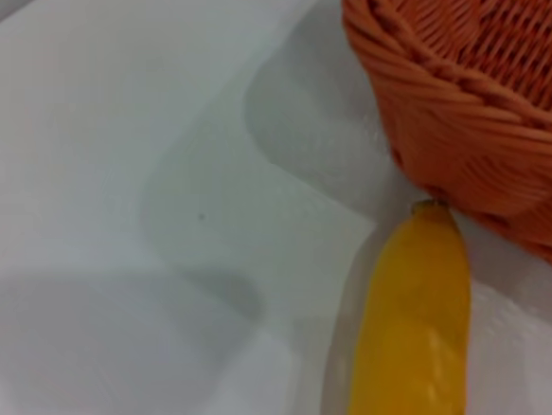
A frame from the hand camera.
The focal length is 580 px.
i need the depth for the banana at column 413, row 342
In inches, please. Reply in plain English. It's about 7.4 inches away.
How far off is the point at column 352, row 222 from whoever took this picture, in inches? Reply in plain English. Close to 9.7 inches.
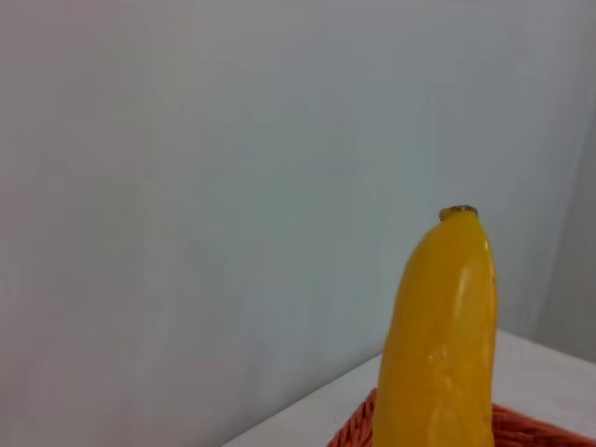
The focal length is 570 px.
i need the depth for the point at column 506, row 345
In inches, please. Reply in plain English. It's about 27.1 inches away.
